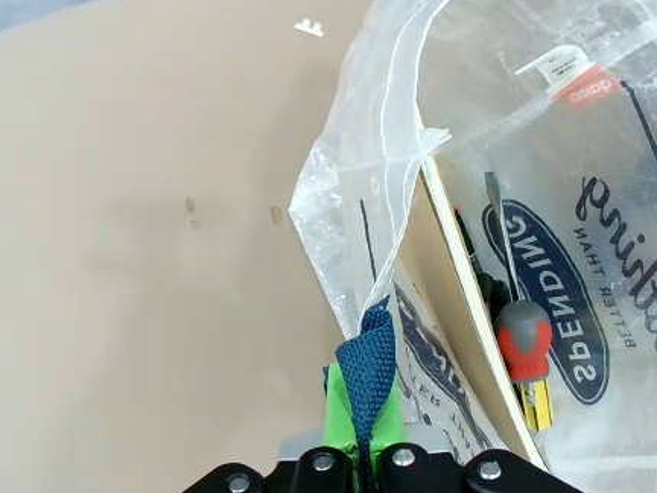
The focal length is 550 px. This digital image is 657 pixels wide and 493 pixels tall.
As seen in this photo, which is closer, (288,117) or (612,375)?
(612,375)

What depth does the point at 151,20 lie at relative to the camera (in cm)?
37.1

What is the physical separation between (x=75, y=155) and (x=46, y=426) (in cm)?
19.8

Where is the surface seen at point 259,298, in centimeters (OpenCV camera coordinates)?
(-4.7, 3.5, 37.1)

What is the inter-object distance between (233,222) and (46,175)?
5.74 inches

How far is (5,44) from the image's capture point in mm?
363

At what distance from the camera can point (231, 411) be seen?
14.46 inches

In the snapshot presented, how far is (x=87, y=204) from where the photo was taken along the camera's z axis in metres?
0.366

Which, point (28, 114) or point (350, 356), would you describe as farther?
point (28, 114)

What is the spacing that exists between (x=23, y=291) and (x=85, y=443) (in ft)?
0.388

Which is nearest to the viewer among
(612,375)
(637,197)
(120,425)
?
(637,197)

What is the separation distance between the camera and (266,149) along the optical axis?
374mm

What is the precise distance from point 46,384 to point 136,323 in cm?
8.8

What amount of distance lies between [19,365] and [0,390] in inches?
1.08

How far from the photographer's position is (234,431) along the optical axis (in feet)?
1.204

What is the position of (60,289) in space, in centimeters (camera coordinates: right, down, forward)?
(-19.3, 3.0, 36.3)

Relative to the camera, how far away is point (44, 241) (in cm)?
36.4

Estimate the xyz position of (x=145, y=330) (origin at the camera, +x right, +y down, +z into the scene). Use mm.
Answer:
(-128, 58, 366)

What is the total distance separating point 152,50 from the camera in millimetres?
371

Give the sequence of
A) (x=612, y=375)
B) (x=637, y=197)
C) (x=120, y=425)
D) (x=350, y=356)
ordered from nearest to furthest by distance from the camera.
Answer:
1. (x=350, y=356)
2. (x=637, y=197)
3. (x=612, y=375)
4. (x=120, y=425)

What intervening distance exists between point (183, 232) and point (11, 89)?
0.182 m

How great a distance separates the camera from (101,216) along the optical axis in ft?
1.203

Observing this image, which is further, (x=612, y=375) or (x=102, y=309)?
(x=102, y=309)
